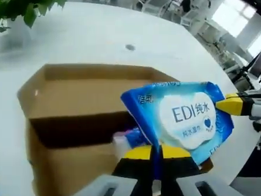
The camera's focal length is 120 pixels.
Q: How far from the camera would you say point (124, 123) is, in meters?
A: 0.225 m.
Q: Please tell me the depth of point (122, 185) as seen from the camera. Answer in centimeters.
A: 5.5 cm.
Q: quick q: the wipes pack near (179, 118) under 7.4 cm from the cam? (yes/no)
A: No.
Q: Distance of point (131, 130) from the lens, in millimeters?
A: 232 mm.
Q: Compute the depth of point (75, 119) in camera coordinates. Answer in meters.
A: 0.174 m.
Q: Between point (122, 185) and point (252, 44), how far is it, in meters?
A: 5.081 m.
